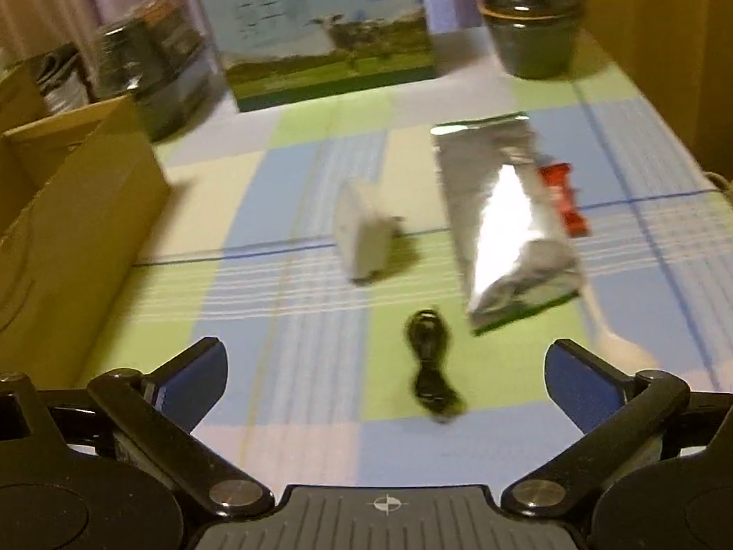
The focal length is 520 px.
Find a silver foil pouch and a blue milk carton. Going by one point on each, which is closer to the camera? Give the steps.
Silver foil pouch: pixel (516, 255), depth ≈ 33.9 cm
Blue milk carton: pixel (317, 12), depth ≈ 58.8 cm
Compare the depths: 33.9 < 58.8
Closer to the camera: silver foil pouch
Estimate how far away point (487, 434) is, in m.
0.28
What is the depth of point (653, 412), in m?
0.07
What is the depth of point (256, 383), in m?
0.34
